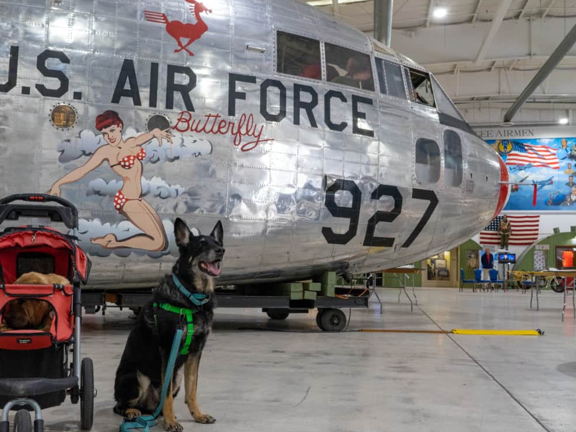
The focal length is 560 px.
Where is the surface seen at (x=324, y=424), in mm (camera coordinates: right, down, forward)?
(240, 1383, 3757)

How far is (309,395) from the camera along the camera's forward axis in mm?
4569

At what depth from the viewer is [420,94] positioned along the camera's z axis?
32.2 ft

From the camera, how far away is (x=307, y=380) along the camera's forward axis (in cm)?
516

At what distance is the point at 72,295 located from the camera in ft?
10.9

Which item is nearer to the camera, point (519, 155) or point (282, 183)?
point (282, 183)

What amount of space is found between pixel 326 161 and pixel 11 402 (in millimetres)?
6321

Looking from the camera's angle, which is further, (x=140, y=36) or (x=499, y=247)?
(x=499, y=247)

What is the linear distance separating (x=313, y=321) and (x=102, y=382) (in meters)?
7.07

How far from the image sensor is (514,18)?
88.0 feet

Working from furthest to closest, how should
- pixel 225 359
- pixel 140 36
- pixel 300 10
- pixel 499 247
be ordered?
pixel 499 247 > pixel 300 10 > pixel 140 36 > pixel 225 359

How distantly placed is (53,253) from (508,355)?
218 inches

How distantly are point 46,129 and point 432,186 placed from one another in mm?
5936

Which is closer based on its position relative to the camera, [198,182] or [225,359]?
[225,359]

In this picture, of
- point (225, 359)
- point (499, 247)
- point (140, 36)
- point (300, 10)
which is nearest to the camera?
point (225, 359)

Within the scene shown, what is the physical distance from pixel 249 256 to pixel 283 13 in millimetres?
3754

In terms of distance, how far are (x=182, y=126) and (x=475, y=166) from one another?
5.18 m

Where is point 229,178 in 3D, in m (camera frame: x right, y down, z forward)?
(-0.82, -0.52, 7.80)

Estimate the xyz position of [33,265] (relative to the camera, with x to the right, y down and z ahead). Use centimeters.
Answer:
(-189, 36, 402)

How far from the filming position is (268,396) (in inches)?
177

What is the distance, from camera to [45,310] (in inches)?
129

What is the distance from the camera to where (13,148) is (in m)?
6.73

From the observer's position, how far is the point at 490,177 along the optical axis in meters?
10.1
